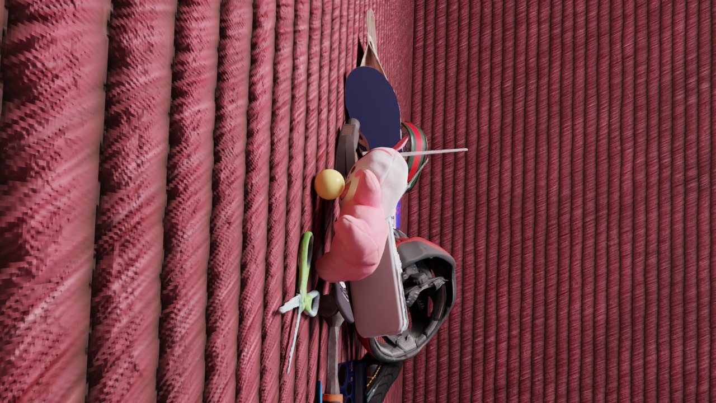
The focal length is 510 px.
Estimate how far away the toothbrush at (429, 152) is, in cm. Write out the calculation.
Opposite edges: (399, 153), (468, 149)
Real size across the line of sight: about 12.0 cm
Size in the image = sqrt((468 - 399)^2 + (153 - 149)^2) = 69 px
Depth = focal length * real size / size in the image = 510 * 12.0 / 69 = 88.7 cm
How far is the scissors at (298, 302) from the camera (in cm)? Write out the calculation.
Opposite edges: (311, 232), (287, 373)
Real size across the line of sight: about 16.8 cm
Size in the image = sqrt((311 - 287)^2 + (373 - 232)^2) = 143 px
Depth = focal length * real size / size in the image = 510 * 16.8 / 143 = 59.9 cm
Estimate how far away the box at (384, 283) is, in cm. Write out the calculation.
Opposite edges: (387, 220), (402, 332)
Real size across the line of sight: about 17.5 cm
Size in the image = sqrt((402 - 387)^2 + (332 - 220)^2) = 113 px
Depth = focal length * real size / size in the image = 510 * 17.5 / 113 = 79.0 cm
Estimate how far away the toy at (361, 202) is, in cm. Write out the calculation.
Opposite edges: (384, 147), (337, 282)
Real size across the line of sight: about 19.7 cm
Size in the image = sqrt((384 - 337)^2 + (282 - 147)^2) = 143 px
Depth = focal length * real size / size in the image = 510 * 19.7 / 143 = 70.3 cm
